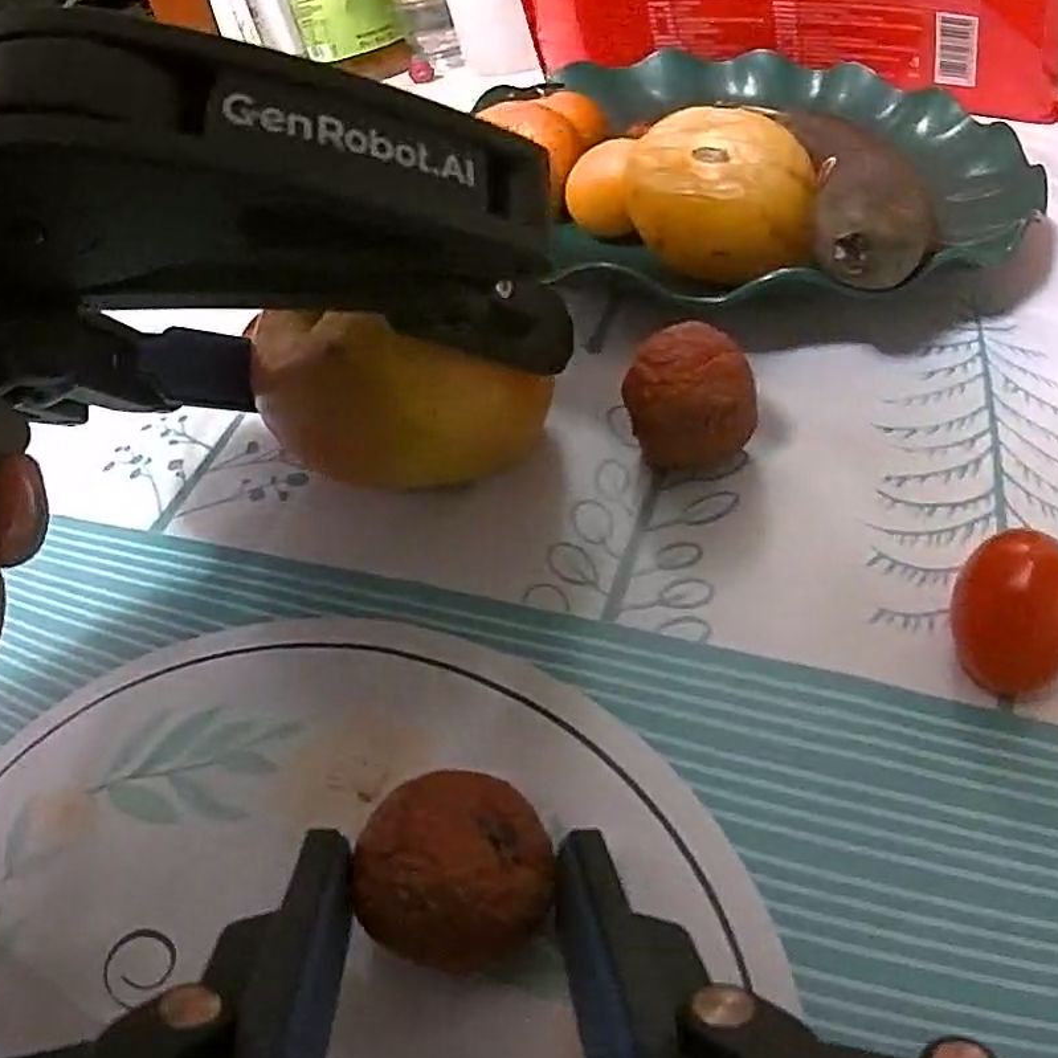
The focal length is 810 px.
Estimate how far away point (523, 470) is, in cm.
19.2
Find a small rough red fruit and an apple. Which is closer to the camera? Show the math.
Small rough red fruit: at (452, 862), depth ≈ 10.8 cm
Apple: at (379, 408), depth ≈ 15.8 cm
Depths: 10.8 < 15.8
Closer: small rough red fruit
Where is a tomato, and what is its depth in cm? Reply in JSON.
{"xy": [1018, 605], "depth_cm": 11.2}
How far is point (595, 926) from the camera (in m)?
0.095
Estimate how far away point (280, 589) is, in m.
0.188
